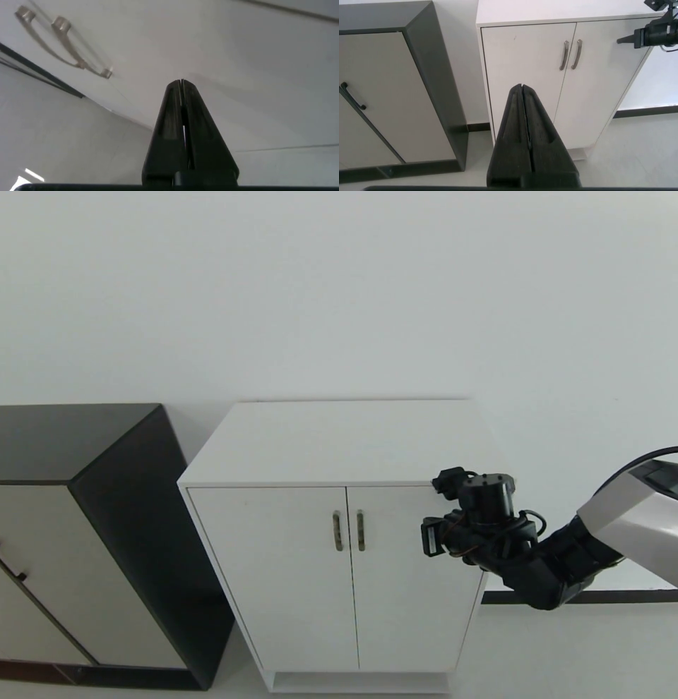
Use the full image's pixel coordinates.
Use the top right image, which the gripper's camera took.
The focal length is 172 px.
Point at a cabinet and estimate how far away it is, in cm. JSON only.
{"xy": [524, 58], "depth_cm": 53.4}
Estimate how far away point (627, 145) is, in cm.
109.3
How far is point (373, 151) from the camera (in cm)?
76.8
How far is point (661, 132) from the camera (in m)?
1.158
